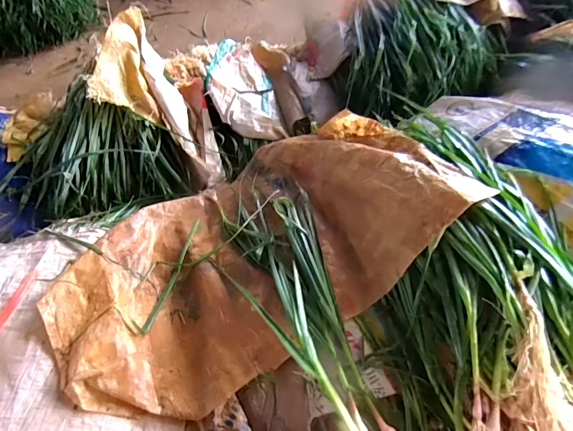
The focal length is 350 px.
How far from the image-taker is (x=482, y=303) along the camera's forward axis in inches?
19.73

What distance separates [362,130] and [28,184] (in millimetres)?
866

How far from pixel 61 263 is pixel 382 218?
62.7 centimetres

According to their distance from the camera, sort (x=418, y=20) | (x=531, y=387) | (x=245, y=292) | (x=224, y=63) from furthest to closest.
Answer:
(x=224, y=63) > (x=418, y=20) > (x=245, y=292) > (x=531, y=387)

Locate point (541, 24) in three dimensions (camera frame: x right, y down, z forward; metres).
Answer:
(0.738, -0.554, 1.021)

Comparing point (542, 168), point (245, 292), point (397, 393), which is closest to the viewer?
point (397, 393)

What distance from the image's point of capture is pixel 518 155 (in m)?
0.718

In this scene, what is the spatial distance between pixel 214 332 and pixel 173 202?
1.236 feet

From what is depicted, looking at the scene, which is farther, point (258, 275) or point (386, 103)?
point (386, 103)

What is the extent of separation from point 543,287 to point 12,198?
3.840 feet

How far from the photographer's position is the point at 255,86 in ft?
3.715

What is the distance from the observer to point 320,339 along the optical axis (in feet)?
1.808

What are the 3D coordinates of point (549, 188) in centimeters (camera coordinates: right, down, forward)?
(49.0, -5.0, 66.2)

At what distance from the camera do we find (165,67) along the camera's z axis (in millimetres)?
1208

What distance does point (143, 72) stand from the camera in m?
1.010

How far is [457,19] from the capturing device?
943 mm

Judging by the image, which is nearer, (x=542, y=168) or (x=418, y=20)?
(x=542, y=168)

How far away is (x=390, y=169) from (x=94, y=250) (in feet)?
1.976

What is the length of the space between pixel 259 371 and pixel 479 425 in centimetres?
30.7

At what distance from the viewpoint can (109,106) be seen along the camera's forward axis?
0.968 m

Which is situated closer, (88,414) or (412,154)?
(88,414)

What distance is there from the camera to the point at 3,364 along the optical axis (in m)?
0.561

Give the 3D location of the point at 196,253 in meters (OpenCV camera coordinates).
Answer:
(-0.190, 0.080, 0.730)
